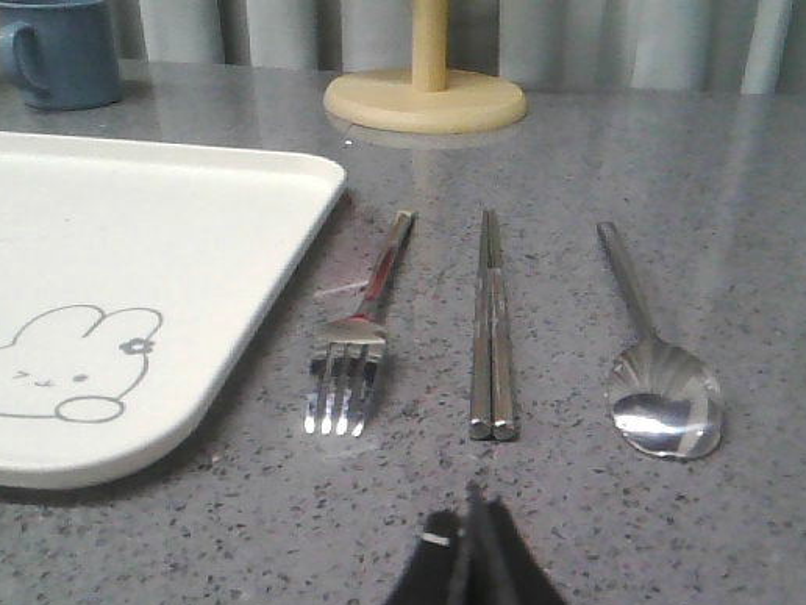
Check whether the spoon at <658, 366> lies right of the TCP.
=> yes
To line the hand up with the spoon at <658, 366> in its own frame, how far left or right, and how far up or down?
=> 6.5 centimetres right / 2.5 centimetres down
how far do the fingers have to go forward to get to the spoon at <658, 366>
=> 14.8 centimetres
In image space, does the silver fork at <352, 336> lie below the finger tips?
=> no
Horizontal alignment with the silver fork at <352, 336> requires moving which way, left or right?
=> left
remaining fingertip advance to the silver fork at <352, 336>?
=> 14.8 centimetres
